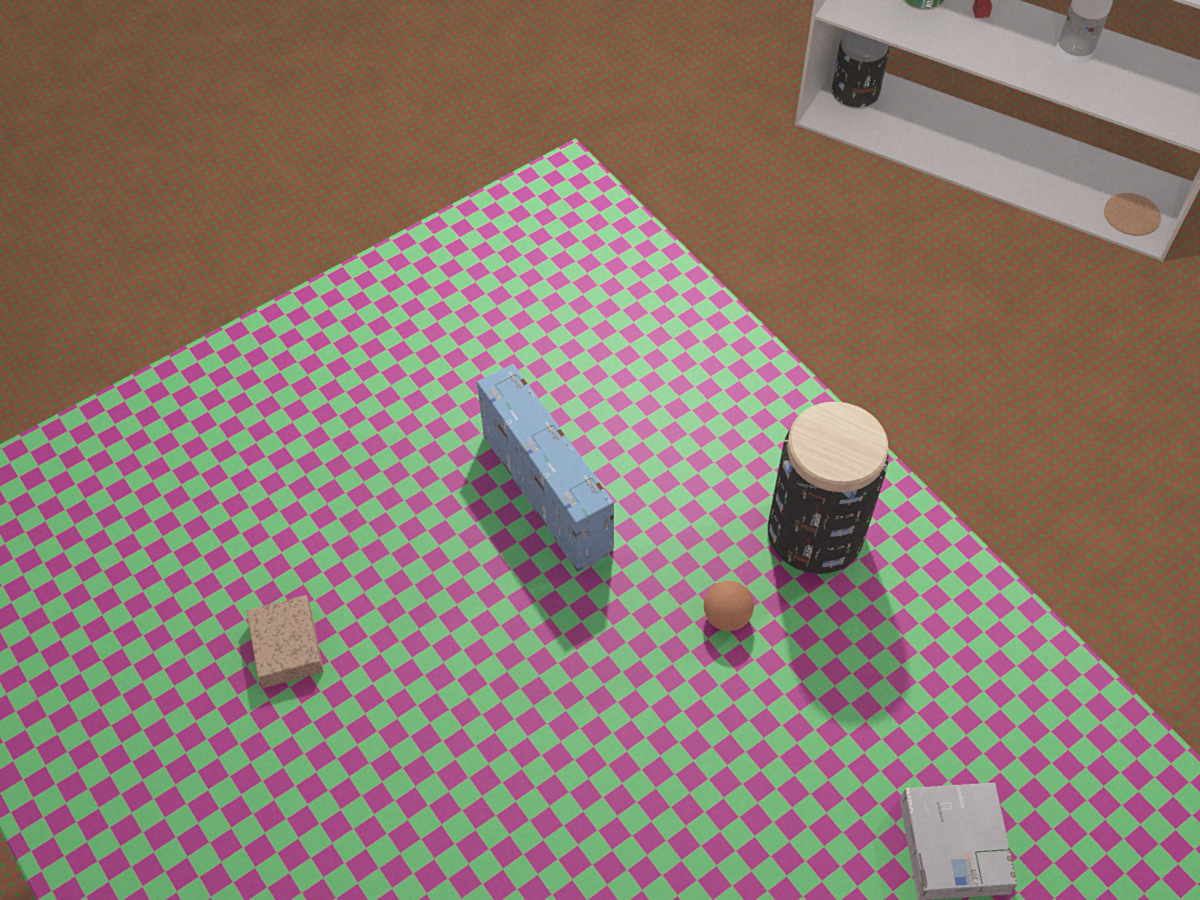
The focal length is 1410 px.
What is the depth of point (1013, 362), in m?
2.227
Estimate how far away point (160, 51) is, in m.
2.616
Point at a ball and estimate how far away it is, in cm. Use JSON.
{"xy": [728, 605], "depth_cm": 118.1}
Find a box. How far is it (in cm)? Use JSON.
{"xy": [284, 641], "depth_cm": 118.4}
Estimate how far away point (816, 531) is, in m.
1.175
